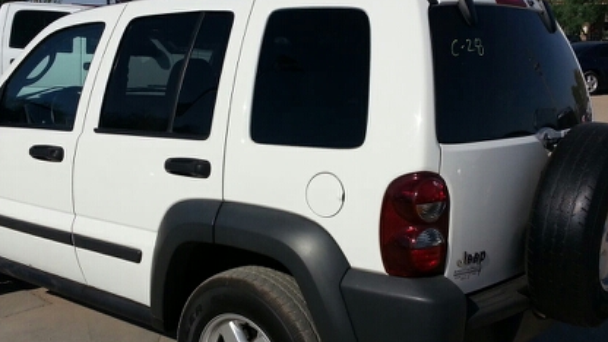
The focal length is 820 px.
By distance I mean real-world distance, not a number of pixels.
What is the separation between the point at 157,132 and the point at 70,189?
66cm

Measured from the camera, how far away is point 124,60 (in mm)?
3976

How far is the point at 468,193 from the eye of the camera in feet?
9.92

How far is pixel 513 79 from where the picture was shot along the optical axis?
3.42m

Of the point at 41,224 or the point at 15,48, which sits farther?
the point at 15,48

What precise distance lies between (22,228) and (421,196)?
7.87 feet

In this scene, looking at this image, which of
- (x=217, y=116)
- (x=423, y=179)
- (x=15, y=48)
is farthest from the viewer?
(x=15, y=48)

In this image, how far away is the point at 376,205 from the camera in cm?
291

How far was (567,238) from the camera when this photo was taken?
3167mm

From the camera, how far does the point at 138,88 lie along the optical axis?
3879 millimetres

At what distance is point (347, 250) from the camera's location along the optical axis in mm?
2990

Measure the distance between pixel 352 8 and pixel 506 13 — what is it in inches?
29.5

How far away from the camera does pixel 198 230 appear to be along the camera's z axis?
336cm

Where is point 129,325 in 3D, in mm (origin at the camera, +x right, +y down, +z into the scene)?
(-1067, 942, 4990)

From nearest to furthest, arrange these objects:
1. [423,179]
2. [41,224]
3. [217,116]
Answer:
1. [423,179]
2. [217,116]
3. [41,224]

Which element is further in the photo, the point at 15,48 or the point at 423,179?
the point at 15,48

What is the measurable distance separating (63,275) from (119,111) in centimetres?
96

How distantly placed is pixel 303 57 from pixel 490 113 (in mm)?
763

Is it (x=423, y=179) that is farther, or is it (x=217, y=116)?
(x=217, y=116)

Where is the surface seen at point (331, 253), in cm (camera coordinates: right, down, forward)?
(10, 30, 299)

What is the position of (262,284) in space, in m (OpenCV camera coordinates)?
(-0.16, 0.44, 3.20)

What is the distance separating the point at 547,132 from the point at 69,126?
2274 mm

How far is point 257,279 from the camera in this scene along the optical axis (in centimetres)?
322
